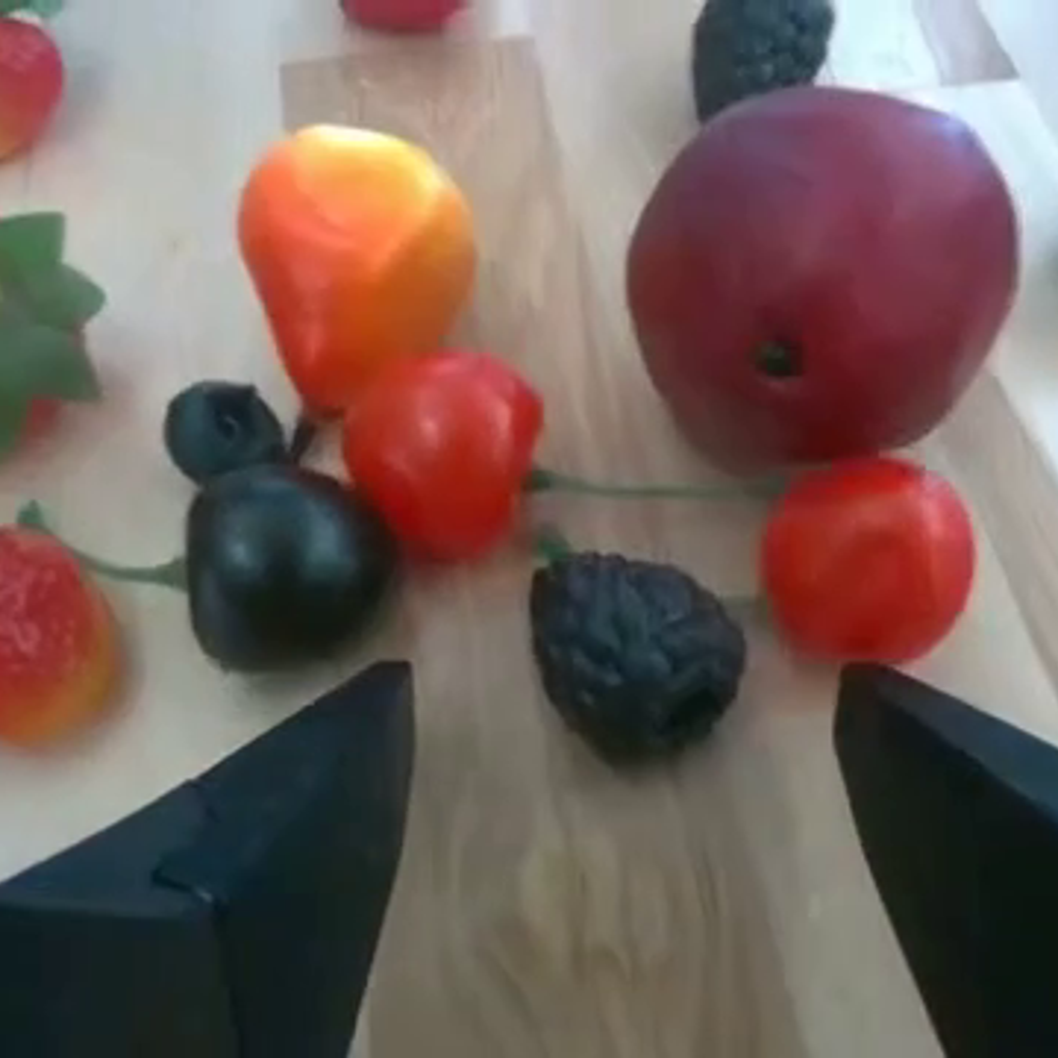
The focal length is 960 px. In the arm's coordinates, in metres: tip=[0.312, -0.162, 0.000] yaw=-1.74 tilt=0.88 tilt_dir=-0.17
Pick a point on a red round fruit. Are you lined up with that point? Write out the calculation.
Red round fruit: at (821, 227)
Spot straight below the gripper: (643, 703)
Error right in the picture ~ 0.020 m
Error up in the picture ~ 0.044 m
Picture right, in the arm's axes = (cos(yaw), sin(yaw)) = (cos(-1.74), sin(-1.74)) = (-0.168, -0.986)
Picture up, in the arm's axes = (-sin(yaw), cos(yaw)) = (0.986, -0.168)
Move = error right * picture right + error up * picture up = 0.020 * (-0.168, -0.986) + 0.044 * (0.986, -0.168) = (0.040, -0.027) m
Goal = tip + move = (0.312, -0.162) + (0.040, -0.027) = (0.352, -0.189) m
Length of the move = sqrt(0.040**2 + (-0.027)**2) = 0.048 m
Lined up (within 0.02 m)? 0.048 >= 0.02, so no
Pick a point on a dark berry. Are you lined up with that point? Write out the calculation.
Dark berry: at (636, 648)
Spot straight below the gripper: (643, 703)
Error right in the picture ~ -0.001 m
Error up in the picture ~ 0.004 m
Picture right, in the arm's axes = (cos(yaw), sin(yaw)) = (cos(-1.74), sin(-1.74)) = (-0.168, -0.986)
Picture up, in the arm's axes = (-sin(yaw), cos(yaw)) = (0.986, -0.168)
Move = error right * picture right + error up * picture up = -0.001 * (-0.168, -0.986) + 0.004 * (0.986, -0.168) = (0.004, 0.000) m
Goal = tip + move = (0.312, -0.162) + (0.004, 0.000) = (0.316, -0.162) m
Length of the move = sqrt(0.004**2 + 0.000**2) = 0.004 m
Lined up (within 0.02 m)? 0.004 < 0.02, so yes
